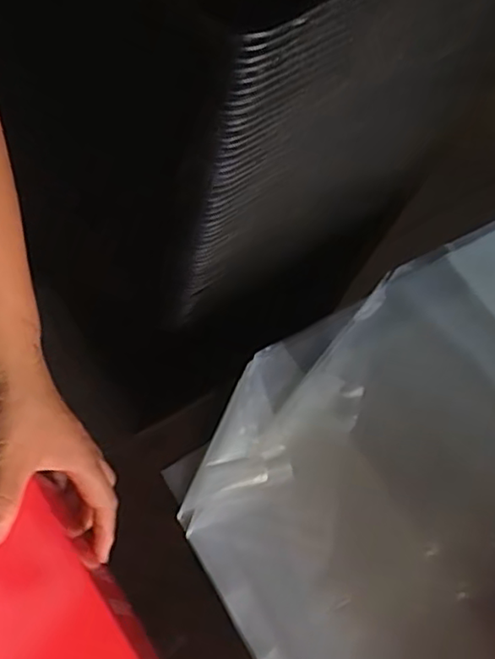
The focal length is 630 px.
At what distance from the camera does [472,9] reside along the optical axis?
493 millimetres

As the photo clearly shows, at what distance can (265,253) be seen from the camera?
65.6 cm

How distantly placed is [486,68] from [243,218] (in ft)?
0.92

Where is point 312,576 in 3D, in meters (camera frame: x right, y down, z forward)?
(0.053, 0.213, 0.552)

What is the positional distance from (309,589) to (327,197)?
364 mm

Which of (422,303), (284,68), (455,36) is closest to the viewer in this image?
(284,68)

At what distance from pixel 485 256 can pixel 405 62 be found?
260 millimetres

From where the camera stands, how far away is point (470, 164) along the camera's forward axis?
0.91 m

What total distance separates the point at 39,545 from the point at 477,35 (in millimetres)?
554

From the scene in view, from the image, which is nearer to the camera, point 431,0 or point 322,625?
point 431,0

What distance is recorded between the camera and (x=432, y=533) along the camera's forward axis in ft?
1.87

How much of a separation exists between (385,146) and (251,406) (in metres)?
0.28

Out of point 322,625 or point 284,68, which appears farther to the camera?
point 322,625

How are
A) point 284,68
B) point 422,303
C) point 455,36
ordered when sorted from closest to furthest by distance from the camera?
point 284,68 < point 455,36 < point 422,303

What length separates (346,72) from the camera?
46.0 cm

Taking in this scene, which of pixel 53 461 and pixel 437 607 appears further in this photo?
pixel 437 607

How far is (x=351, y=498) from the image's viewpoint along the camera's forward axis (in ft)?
1.89

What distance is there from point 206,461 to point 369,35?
0.36 m

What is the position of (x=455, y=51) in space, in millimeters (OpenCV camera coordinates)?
(165, -226, 551)

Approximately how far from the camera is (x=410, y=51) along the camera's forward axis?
0.48 meters

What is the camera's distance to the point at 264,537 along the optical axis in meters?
0.56

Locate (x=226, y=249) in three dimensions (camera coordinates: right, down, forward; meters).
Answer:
(-0.022, -0.072, 0.578)

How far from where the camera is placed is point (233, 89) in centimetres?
38.7
